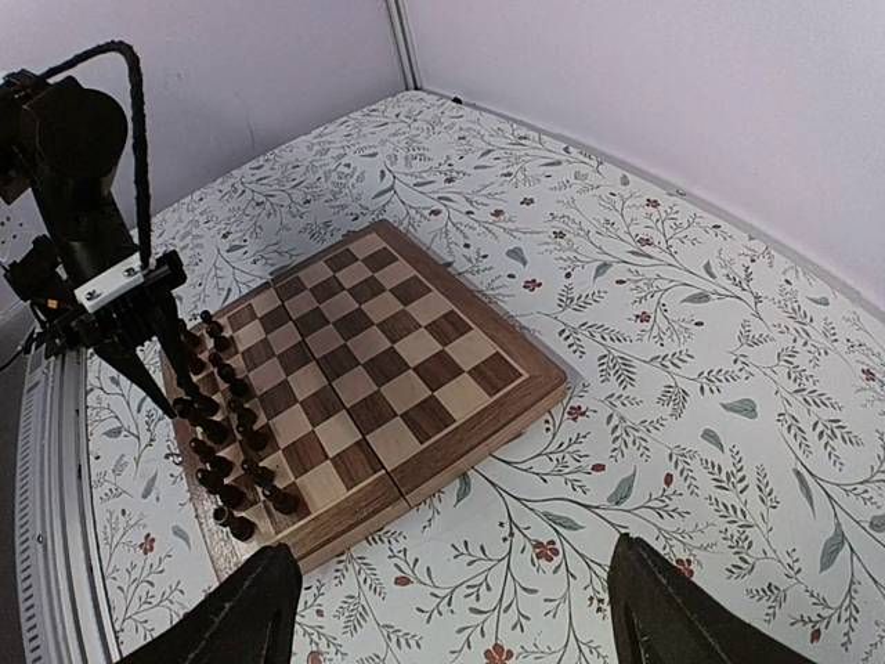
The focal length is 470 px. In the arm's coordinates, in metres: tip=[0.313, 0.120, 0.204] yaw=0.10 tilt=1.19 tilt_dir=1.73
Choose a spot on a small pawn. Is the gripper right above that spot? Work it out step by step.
Small pawn: at (241, 526)
Going straight down, the gripper lands at: (502, 641)
Offset right in the picture ≈ -0.166 m
Offset up in the picture ≈ 0.069 m
Picture right, in the arm's axes = (cos(yaw), sin(yaw)) = (cos(0.10), sin(0.10)) = (0.995, 0.100)
Picture up, in the arm's axes = (-sin(yaw), cos(yaw)) = (-0.100, 0.995)
Move = offset right · picture right + offset up · picture up = -0.166 · (0.995, 0.100) + 0.069 · (-0.100, 0.995) = (-0.172, 0.052) m
Goal = tip + move = (0.313, 0.120) + (-0.172, 0.052) = (0.141, 0.172) m
Distance to move = √((-0.172)² + 0.052²) = 0.180 m
Lined up (within 0.02 m)? 0.180 ≥ 0.02, so no
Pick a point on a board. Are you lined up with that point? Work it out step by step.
Board: at (389, 379)
Going straight down, the gripper lands at: (502, 641)
Offset right in the picture ≈ -0.070 m
Offset up in the picture ≈ 0.189 m
Picture right, in the arm's axes = (cos(yaw), sin(yaw)) = (cos(0.10), sin(0.10)) = (0.995, 0.100)
Picture up, in the arm's axes = (-sin(yaw), cos(yaw)) = (-0.100, 0.995)
Move = offset right · picture right + offset up · picture up = -0.070 · (0.995, 0.100) + 0.189 · (-0.100, 0.995) = (-0.089, 0.181) m
Goal = tip + move = (0.313, 0.120) + (-0.089, 0.181) = (0.224, 0.301) m
Distance to move = √((-0.089)² + 0.181²) = 0.202 m
Lined up (within 0.02 m)? 0.202 ≥ 0.02, so no
